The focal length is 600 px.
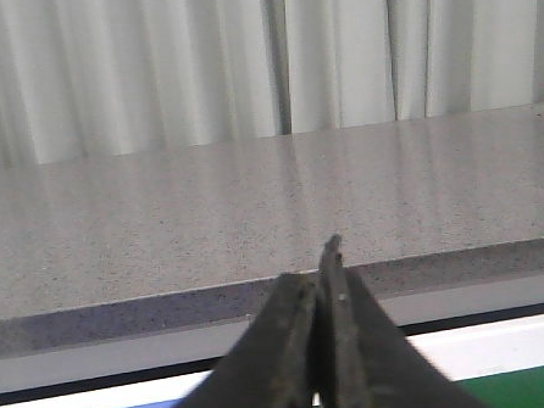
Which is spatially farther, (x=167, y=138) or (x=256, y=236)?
(x=167, y=138)

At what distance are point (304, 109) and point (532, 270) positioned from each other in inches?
26.60

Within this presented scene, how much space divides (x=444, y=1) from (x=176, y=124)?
58.5 centimetres

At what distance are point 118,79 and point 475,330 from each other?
0.806m

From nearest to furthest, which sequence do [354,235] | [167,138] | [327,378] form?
[327,378], [354,235], [167,138]

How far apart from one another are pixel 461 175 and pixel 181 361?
46.5 centimetres

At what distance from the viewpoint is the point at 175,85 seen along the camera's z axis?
1185 millimetres

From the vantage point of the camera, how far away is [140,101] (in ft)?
3.892

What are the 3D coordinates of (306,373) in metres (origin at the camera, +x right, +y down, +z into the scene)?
(0.006, 0.027, 0.098)

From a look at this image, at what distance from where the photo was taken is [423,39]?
1.175 metres

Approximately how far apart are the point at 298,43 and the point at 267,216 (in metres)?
0.501

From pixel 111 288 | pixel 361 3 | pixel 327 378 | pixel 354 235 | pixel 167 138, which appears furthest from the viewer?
pixel 167 138

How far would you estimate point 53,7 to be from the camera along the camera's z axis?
112.1 centimetres

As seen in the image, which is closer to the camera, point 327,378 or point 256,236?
point 327,378

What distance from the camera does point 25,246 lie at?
0.791 meters

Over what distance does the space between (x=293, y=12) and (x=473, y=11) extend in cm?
37.3

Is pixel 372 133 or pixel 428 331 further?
pixel 372 133

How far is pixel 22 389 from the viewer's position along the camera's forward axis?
64.8 centimetres

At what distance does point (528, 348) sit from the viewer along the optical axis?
60.6cm

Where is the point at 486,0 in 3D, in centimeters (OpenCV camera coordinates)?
(43.1, -41.0, 116.4)

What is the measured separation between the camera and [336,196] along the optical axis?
2.727 ft

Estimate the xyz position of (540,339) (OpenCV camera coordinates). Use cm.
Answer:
(28.1, 14.1, 61.8)

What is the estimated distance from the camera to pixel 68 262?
0.725 meters
